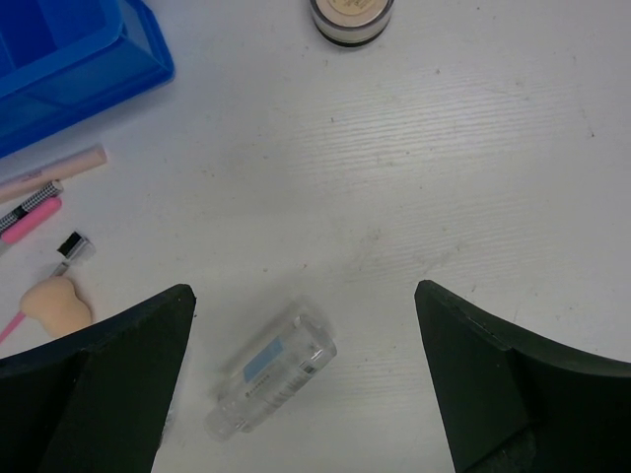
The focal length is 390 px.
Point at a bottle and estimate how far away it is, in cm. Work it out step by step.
Position in the image: (276, 372)
Edges: (211, 436), (323, 328)
Span in the image = sqrt((323 - 211)**2 + (436 - 328)**2) = 156 px
Actual span ~ 12.1 cm
Distance from the camera = focal length * actual span / span in the image = 390 * 12.1 / 156 = 30.2 cm
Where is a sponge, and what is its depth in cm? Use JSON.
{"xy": [57, 299], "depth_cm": 30.9}
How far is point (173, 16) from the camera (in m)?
0.30
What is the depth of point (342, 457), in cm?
32.5
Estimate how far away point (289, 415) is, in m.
0.33
